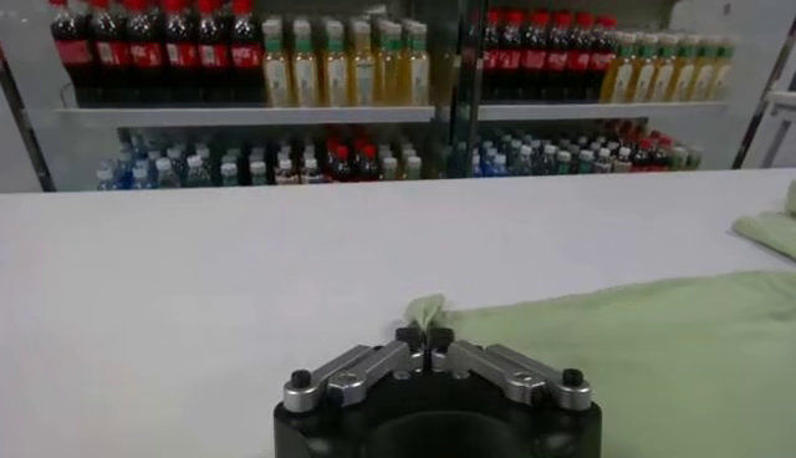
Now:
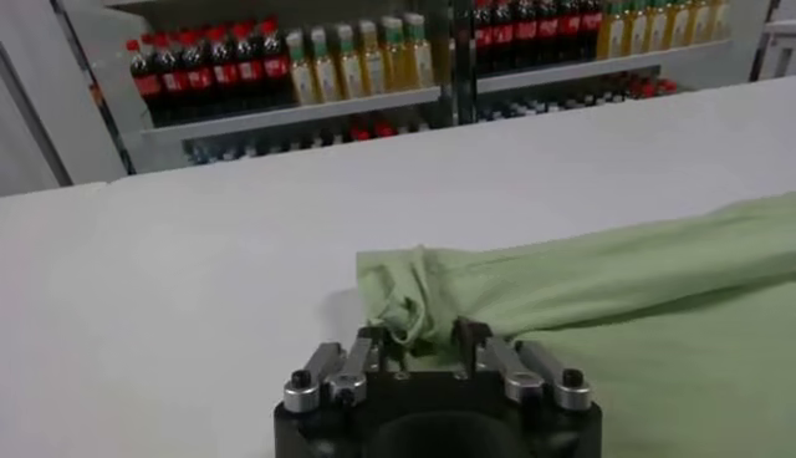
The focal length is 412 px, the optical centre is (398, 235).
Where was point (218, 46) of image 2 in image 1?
[175, 19]
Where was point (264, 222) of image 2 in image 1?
[215, 339]
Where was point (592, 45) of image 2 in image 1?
[598, 86]
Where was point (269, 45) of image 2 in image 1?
[240, 28]
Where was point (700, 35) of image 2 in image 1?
[701, 93]
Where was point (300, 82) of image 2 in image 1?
[273, 79]
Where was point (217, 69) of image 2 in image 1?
[170, 47]
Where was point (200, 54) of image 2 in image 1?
[151, 25]
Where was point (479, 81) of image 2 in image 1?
[480, 108]
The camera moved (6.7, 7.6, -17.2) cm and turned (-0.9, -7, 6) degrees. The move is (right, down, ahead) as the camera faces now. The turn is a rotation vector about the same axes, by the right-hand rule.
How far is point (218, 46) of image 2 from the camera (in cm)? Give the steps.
In image 1: (175, 19)
Lens distortion: small
Corrected for the turn = (175, 19) rotated by (0.9, 7, -6) degrees = (215, 44)
Shift in x = 215 − 218 = -3 px, too small to triangulate
Estimated depth ≈ 113.7 cm
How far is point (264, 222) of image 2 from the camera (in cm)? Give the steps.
In image 1: (215, 339)
Lens distortion: small
Corrected for the turn = (215, 339) rotated by (0.9, 7, -6) degrees = (284, 343)
Shift in y = 343 − 222 = 121 px
Pixels from centre = 343 − 235 = 108 px
Depth = (focal length × move down − pixels from centre × move ahead) ÷ shift = (412 × 7.6 − 108 × (-17.2)) ÷ 121 = (3131.2 − (-1857.6)) ÷ 121 = 4988.8 ÷ 121 = 41.2 cm
